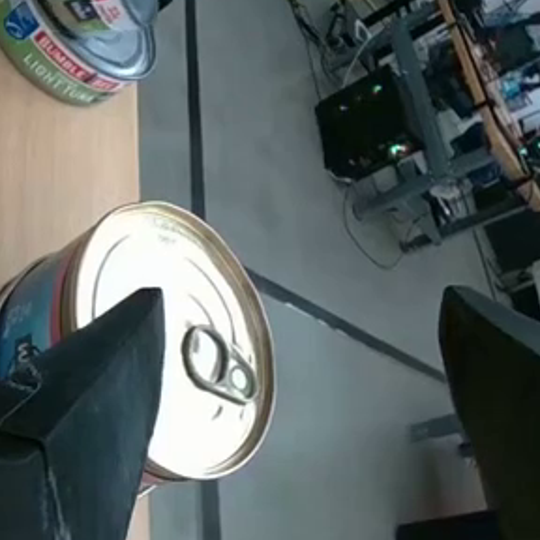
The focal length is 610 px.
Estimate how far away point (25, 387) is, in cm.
6.9
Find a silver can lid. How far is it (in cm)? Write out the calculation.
Position in the image: (152, 248)
Edge pixels: (118, 211), (243, 463)
Apparent span = sqrt((243 - 118)^2 + (463 - 211)^2) = 281 px
Real span ≈ 8.5 cm
Depth = focal length * real span / apparent span = 610 * 8.5 / 281 = 18.5 cm
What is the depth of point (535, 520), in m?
0.08
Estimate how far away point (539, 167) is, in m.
3.23
